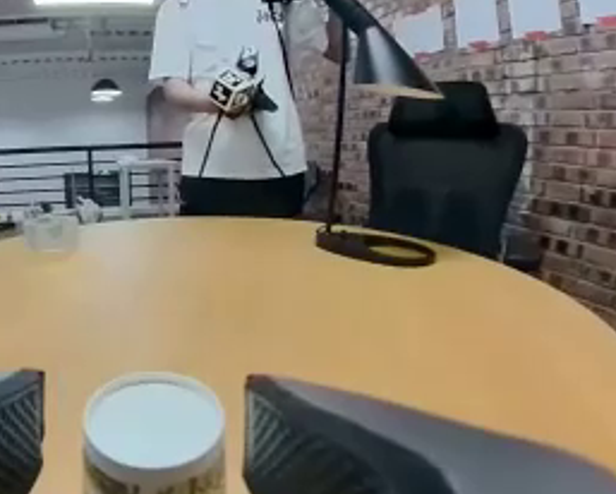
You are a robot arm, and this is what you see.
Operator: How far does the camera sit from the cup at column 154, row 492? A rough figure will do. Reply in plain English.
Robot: The range from the camera to the cup at column 154, row 492 is 11 cm.
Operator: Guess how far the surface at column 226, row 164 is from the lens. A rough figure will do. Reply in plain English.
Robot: The surface at column 226, row 164 is at a depth of 102 cm.
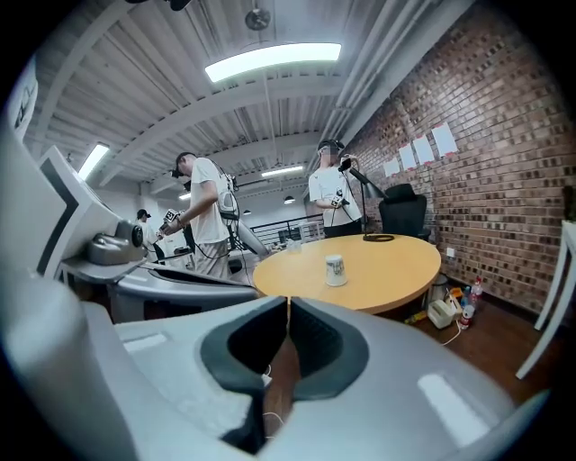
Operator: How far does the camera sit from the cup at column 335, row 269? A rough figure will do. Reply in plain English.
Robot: The range from the camera to the cup at column 335, row 269 is 41 cm.
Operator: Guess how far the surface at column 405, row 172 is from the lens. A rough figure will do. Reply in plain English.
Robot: The surface at column 405, row 172 is at a depth of 137 cm.
